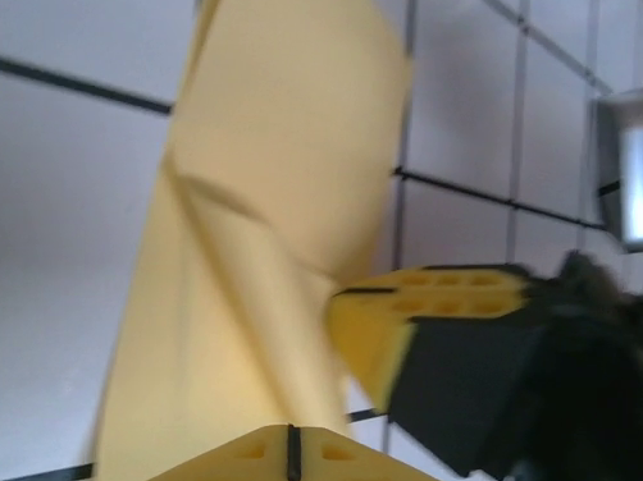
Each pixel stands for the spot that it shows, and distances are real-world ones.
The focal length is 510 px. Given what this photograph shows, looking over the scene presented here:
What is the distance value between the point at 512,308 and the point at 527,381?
0.022 meters

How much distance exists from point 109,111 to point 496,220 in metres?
0.208

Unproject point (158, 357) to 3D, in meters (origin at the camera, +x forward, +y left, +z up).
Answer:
(0.141, 0.047, -0.034)

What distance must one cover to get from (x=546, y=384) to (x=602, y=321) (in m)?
0.024

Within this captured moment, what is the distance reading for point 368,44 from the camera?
8.01 inches

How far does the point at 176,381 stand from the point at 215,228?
0.048 m

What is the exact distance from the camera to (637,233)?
0.451ft

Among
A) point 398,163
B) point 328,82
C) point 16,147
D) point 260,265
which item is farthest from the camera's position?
point 398,163

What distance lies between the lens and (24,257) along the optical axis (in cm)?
11.7

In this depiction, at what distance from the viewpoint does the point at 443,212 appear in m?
0.241

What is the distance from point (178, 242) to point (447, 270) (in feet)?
0.327

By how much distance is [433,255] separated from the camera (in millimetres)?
235

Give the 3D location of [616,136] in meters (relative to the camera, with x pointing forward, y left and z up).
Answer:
(0.141, -0.078, 0.028)

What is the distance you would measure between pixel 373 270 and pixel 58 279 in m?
0.120

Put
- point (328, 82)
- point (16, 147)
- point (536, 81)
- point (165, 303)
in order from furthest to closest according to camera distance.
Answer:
1. point (536, 81)
2. point (328, 82)
3. point (165, 303)
4. point (16, 147)

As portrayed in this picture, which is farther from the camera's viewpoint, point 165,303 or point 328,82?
point 328,82

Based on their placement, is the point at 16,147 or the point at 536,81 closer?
the point at 16,147

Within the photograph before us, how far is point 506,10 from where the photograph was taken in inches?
11.09

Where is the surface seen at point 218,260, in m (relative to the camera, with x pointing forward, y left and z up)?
(0.155, 0.032, -0.006)

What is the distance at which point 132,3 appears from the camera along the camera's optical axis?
0.449 ft

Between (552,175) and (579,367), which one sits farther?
(552,175)

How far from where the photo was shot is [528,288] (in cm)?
16.7

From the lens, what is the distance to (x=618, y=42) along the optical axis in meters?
0.403
